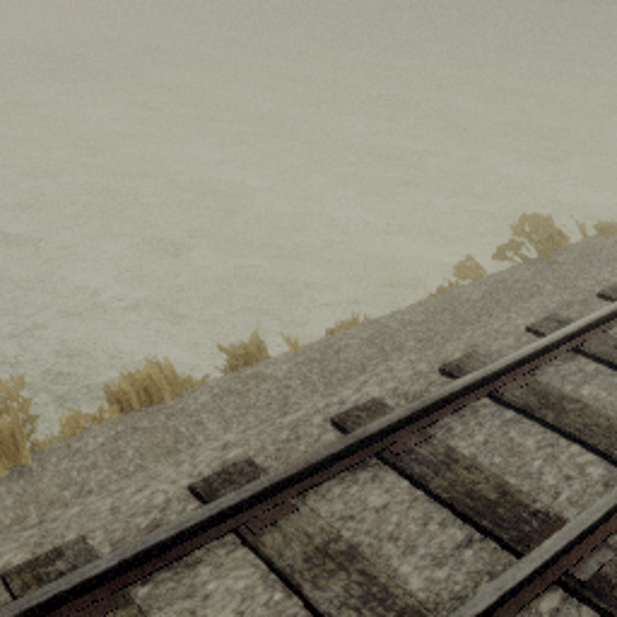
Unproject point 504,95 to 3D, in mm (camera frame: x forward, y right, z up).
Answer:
(28338, 7275, 8036)

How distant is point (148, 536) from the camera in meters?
5.24

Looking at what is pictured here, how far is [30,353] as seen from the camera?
9.30 m

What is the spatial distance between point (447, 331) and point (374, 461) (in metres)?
2.70

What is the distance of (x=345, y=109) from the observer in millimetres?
24435

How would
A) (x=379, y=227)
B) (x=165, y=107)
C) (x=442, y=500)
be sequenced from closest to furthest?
(x=442, y=500) → (x=379, y=227) → (x=165, y=107)

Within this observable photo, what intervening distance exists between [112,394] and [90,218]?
6.88 metres

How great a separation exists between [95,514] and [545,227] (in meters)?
7.64

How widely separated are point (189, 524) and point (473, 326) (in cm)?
450

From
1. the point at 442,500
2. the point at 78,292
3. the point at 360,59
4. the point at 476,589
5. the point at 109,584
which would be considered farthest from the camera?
the point at 360,59

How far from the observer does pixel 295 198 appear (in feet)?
51.5

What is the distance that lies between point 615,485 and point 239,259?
290 inches

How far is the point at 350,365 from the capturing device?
26.4 feet

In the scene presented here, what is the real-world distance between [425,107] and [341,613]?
22.6 m

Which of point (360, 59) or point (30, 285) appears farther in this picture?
point (360, 59)

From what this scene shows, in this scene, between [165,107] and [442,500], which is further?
[165,107]

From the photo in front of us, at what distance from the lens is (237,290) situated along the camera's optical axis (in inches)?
452

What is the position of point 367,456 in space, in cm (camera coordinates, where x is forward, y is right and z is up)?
(638, 43, -107)

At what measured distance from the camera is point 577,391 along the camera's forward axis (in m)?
7.57

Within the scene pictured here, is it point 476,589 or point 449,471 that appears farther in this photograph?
point 449,471

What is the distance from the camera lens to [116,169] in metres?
16.6
